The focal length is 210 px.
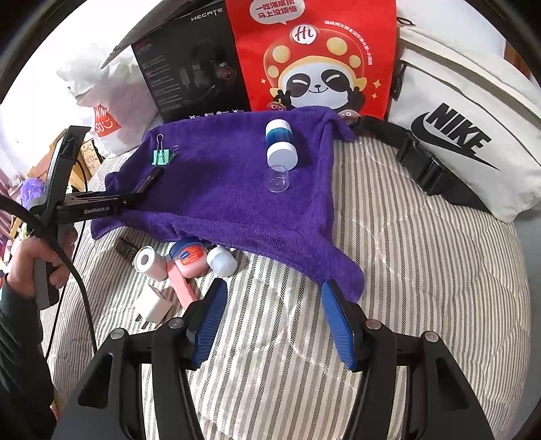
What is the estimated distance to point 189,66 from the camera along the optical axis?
25.4cm

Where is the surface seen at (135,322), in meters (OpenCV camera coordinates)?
(-0.153, 0.102, 0.174)

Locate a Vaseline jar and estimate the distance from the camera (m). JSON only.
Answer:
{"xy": [189, 256], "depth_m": 0.187}

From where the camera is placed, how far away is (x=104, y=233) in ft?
0.828

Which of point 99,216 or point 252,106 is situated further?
point 252,106

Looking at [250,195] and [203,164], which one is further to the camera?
[203,164]

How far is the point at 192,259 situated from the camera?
0.185 meters

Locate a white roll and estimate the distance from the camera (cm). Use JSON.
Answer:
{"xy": [149, 262], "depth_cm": 17.8}

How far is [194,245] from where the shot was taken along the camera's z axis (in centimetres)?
19.4

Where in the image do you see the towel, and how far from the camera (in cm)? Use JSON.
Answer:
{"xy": [230, 203], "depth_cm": 23.4}

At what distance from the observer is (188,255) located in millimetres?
187

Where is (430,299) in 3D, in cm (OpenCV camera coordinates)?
(14.7, 6.6, 14.8)

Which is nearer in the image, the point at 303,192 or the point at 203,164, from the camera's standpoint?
the point at 303,192

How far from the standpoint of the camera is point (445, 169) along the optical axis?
17.6 cm

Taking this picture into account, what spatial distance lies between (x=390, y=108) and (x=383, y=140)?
5.9 cm

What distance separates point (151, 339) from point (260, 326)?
0.110m

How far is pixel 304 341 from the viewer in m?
0.152

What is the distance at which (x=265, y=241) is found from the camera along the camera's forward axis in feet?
0.569

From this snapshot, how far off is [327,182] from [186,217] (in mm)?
140

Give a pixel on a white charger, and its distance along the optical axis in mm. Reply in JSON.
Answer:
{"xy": [154, 306], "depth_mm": 161}

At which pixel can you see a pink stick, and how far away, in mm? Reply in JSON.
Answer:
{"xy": [181, 284], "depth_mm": 182}

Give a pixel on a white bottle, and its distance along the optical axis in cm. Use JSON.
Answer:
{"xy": [221, 261], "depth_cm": 18.0}

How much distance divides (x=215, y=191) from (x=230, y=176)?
29 mm
